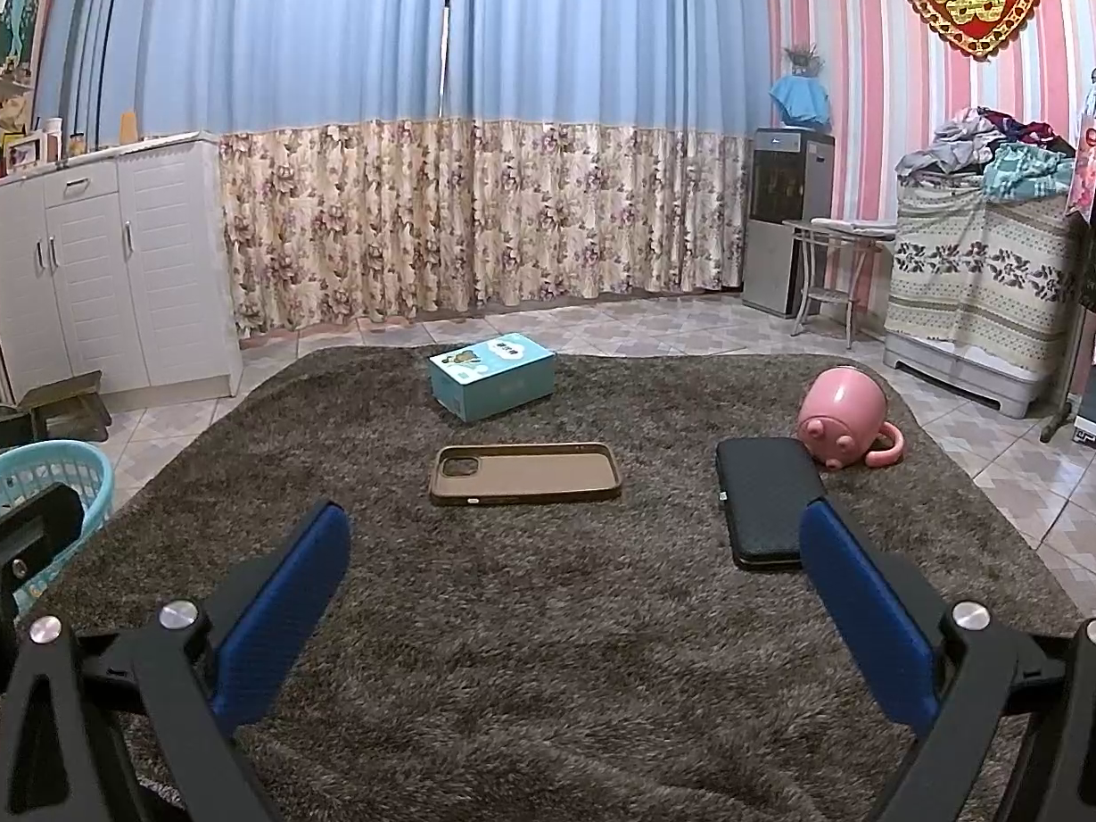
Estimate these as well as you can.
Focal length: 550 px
Query: What's the end-to-end length of the teal box seen at <507, 370>? Round it.
Result: Roughly 13 cm.
Query: which one closer to camera, the teal box seen at <507, 370> or the brown rug seen at <557, 705>?
Result: The brown rug is nearer the lens.
Query: depth of the pink toy pig seen at <844, 407>
Round it.
Result: That's 43 cm.
Query: Find the real distance, not the image one, between the teal box seen at <507, 370> and the pink toy pig seen at <844, 407>. Round it.
Result: Best guess: 31 cm.
